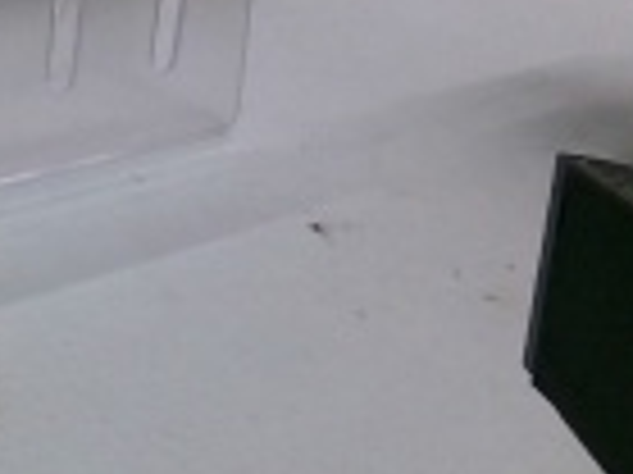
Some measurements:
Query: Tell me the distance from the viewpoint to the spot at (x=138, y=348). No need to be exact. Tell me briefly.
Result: That's 229 millimetres.
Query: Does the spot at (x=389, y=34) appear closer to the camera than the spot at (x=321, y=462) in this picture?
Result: Nope
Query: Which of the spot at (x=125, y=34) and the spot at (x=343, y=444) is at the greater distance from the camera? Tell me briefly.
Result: The spot at (x=125, y=34), by depth.
